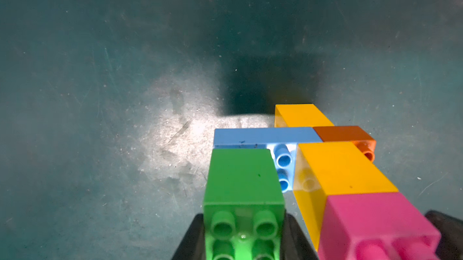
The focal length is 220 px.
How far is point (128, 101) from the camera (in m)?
0.162
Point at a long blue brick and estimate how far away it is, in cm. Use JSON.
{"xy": [281, 140], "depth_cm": 12.3}
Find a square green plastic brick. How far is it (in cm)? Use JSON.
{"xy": [244, 200], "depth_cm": 8.3}
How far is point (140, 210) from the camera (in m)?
0.195
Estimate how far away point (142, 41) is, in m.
0.150
